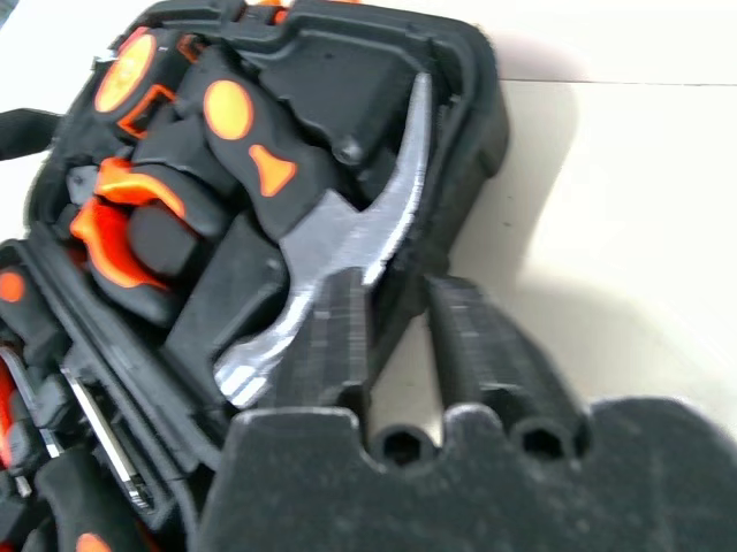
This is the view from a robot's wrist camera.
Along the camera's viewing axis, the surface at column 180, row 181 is 16 cm out.
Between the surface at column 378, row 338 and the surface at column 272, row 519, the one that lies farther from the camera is the surface at column 378, row 338.
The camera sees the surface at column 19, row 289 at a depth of 21 cm.
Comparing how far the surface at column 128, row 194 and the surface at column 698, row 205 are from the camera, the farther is the surface at column 128, row 194.
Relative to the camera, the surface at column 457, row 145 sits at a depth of 12 cm.
